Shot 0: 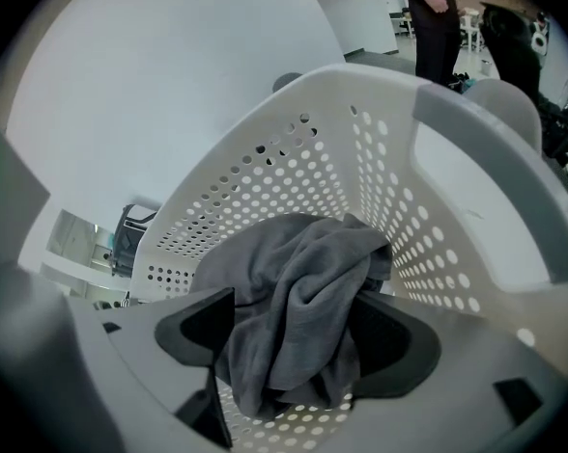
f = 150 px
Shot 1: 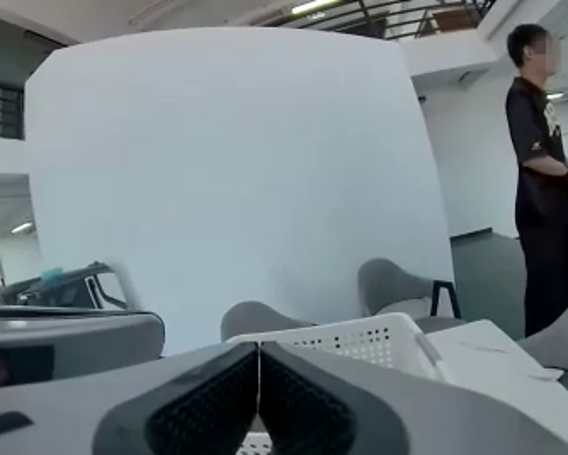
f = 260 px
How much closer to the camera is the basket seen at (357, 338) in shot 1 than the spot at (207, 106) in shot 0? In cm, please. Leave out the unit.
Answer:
29.6
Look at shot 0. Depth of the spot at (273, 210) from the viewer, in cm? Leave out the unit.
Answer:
18.8
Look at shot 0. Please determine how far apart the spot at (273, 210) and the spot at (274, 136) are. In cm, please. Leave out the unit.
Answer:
9.5
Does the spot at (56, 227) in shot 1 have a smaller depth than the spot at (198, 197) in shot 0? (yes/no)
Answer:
No.
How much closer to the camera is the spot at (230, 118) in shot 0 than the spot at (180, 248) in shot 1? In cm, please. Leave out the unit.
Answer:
87.4
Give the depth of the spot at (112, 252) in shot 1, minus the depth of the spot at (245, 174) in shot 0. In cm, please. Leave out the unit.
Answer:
180.8
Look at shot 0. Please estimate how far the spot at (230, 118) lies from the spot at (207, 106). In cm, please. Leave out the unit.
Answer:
19.0
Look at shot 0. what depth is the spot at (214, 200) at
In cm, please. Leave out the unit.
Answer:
15.6
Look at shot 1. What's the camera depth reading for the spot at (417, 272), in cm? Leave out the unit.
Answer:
143.5
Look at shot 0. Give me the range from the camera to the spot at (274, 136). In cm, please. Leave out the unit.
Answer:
11.3
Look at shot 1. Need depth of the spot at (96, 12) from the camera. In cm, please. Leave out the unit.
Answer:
315.6
